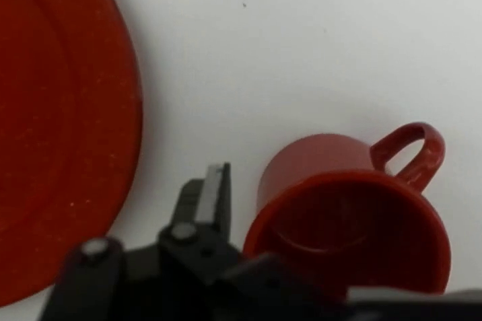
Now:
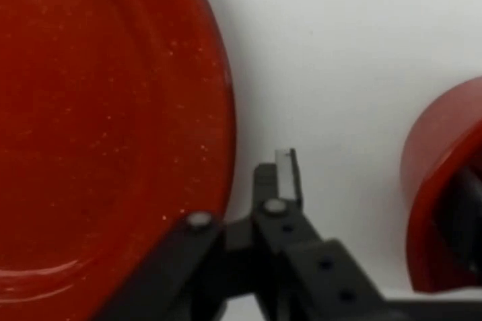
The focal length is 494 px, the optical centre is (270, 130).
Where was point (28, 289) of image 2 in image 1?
out of view
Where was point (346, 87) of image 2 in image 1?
[228, 125]
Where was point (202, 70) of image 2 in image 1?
[121, 99]
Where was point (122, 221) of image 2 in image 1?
[35, 201]
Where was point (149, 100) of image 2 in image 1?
[72, 110]
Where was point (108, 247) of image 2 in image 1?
[20, 221]
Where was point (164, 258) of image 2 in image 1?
on the gripper
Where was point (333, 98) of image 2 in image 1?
[218, 131]
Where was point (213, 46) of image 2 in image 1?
[132, 83]
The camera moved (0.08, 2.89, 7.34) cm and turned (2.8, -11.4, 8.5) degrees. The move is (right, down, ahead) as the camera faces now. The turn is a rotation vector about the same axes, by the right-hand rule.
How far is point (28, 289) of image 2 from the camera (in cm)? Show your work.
Same point in image 1: out of view, so can't triangulate
Depth ≈ 24.9 cm
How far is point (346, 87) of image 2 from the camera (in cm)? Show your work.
Same point in image 1: (228, 125)
Lens distortion: small
Corrected for the turn = (228, 125) rotated by (-2.8, 11.4, -8.5) degrees = (328, 148)
Parallax in y = 148 − 87 = 61 px
Pixels from centre = 148 − 130 = 18 px
Depth = (focal length × move down − pixels from centre × move ahead) ÷ parallax = (494 × 2.89 − 18 × 7.34) ÷ 61 = (1427.66 − 132.12) ÷ 61 = 1295.54 ÷ 61 = 21.2 cm
